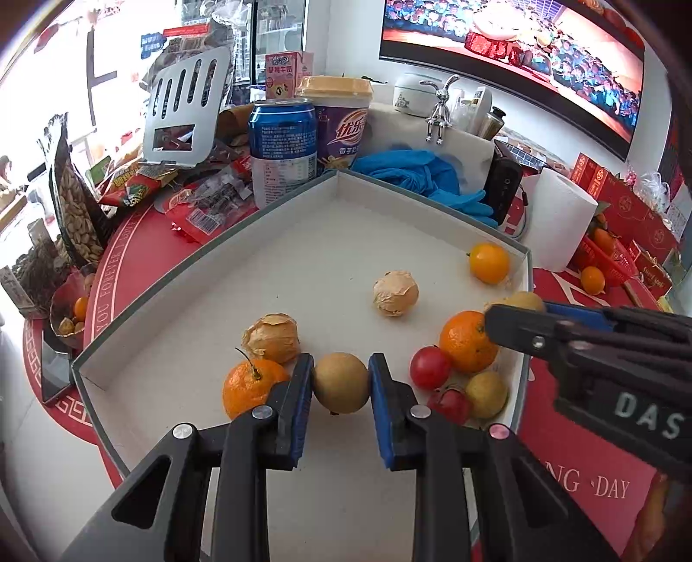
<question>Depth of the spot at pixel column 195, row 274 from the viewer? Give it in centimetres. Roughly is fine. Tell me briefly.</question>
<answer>Close to 16 centimeters.</answer>
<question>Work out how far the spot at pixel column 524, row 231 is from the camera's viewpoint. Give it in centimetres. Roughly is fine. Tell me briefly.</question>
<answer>Maybe 24 centimeters.</answer>
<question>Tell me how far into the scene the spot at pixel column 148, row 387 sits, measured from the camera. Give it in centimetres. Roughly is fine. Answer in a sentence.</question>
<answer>The depth is 12 centimeters.</answer>
